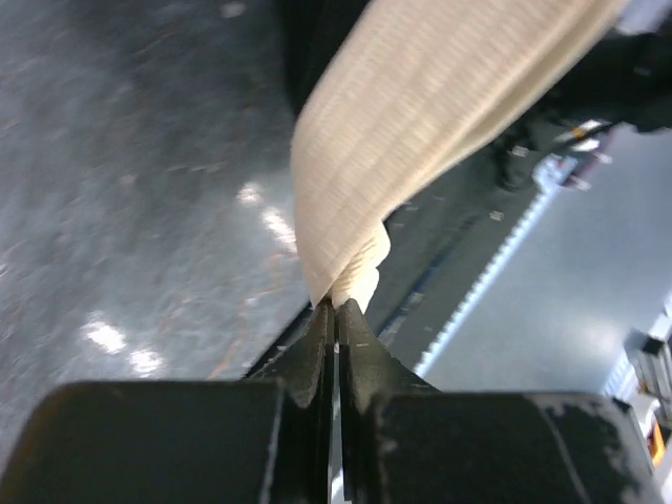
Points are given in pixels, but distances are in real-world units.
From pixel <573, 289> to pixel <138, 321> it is 44.0 cm.
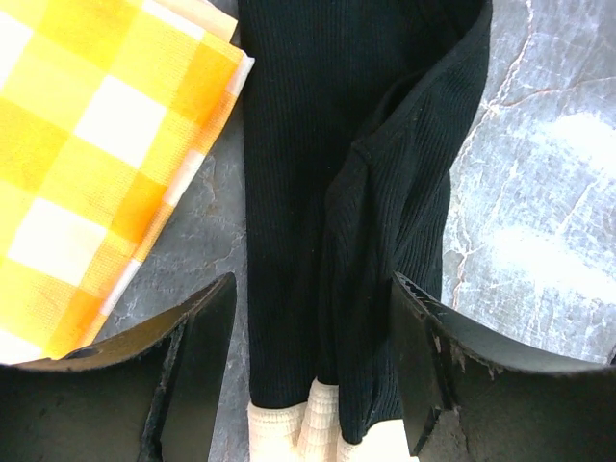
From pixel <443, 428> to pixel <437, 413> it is 0.4 cm.
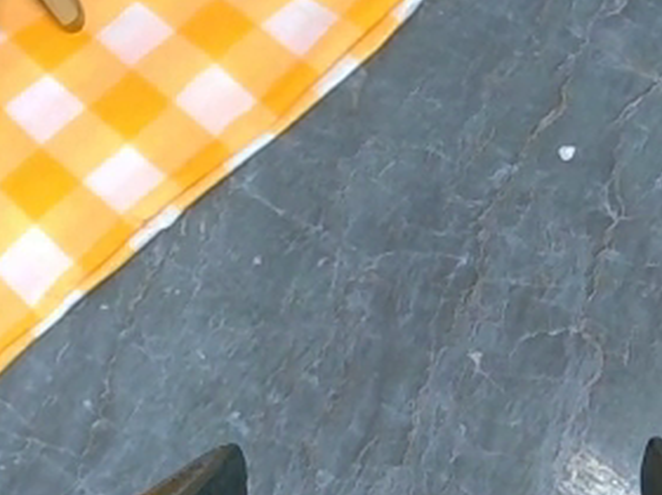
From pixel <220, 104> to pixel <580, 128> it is 15.2 cm.
